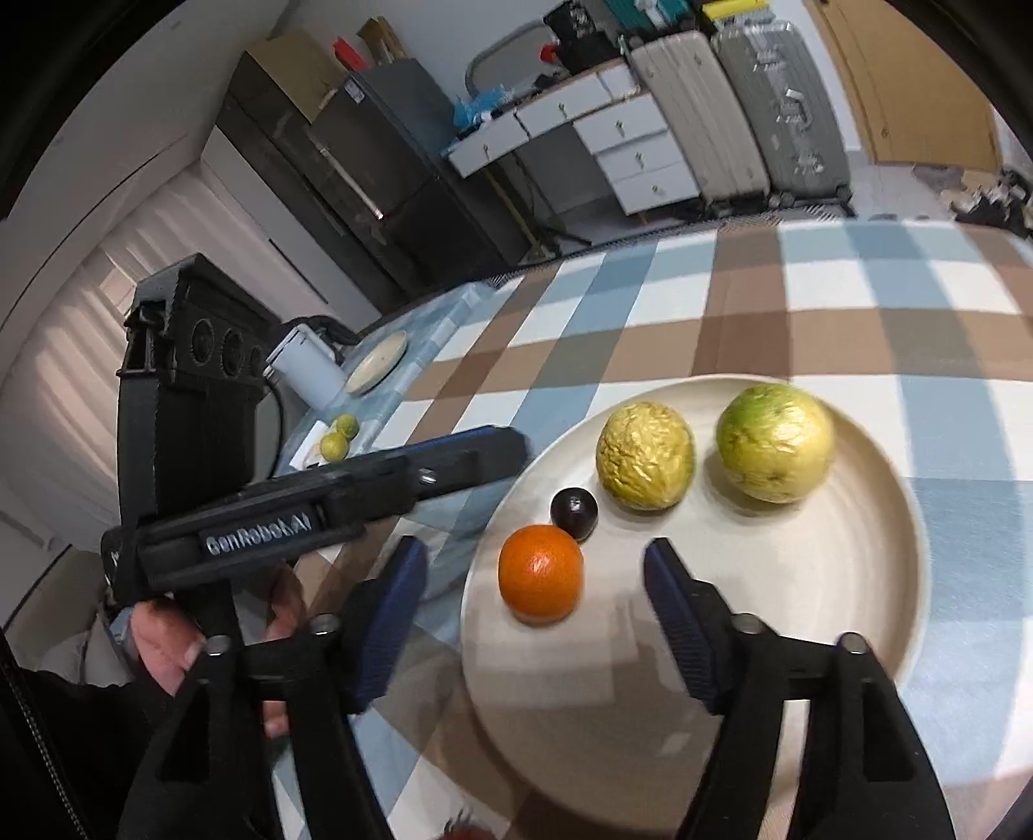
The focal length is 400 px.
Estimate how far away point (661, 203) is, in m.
1.35
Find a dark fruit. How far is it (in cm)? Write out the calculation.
Location: (575, 512)
Endpoints: (554, 495), (595, 525)
Size in pixels = √((595 − 554)² + (525 − 495)²) = 51 px
Real size ≈ 2.3 cm
Distance = focal length × real size ÷ size in pixels = 400 × 2.3 ÷ 51 = 18.0 cm
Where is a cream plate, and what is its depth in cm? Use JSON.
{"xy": [381, 360], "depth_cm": 86.1}
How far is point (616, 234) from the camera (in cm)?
158.2
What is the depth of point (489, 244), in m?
1.83
